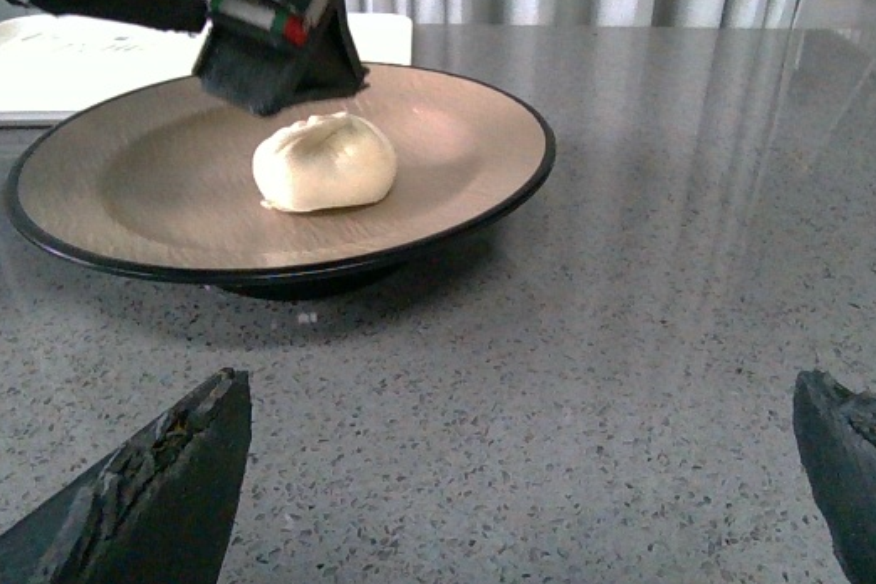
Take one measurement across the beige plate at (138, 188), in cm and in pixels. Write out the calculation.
Physical span ≈ 20.1 cm
Opposite edges: (11, 196), (552, 158)
Apparent span = √((552 - 11)² + (196 - 158)²) = 542 px
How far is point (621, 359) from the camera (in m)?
0.238
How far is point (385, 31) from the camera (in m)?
0.609
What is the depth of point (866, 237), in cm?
32.1
